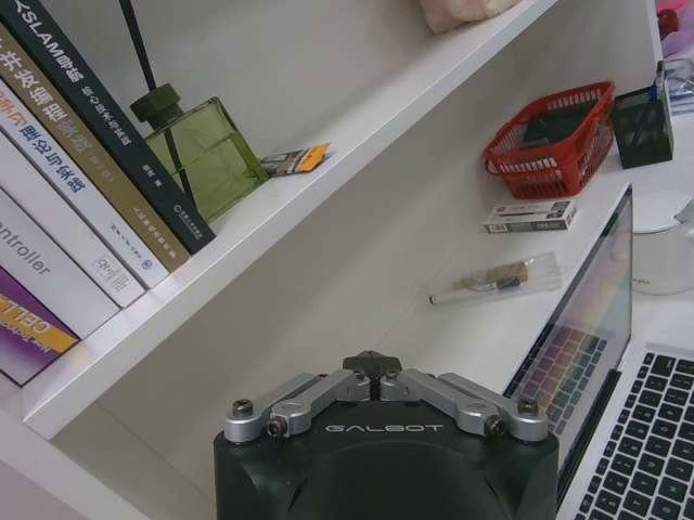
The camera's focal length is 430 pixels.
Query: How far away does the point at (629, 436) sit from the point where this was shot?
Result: 39.4 centimetres.
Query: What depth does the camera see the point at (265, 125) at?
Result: 56.1 centimetres.
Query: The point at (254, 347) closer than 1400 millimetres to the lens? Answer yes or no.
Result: Yes.
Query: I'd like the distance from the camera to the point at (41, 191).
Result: 26.8 centimetres.
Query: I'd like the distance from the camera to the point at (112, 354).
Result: 25.2 centimetres.
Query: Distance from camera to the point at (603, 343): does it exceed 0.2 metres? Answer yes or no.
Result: Yes.
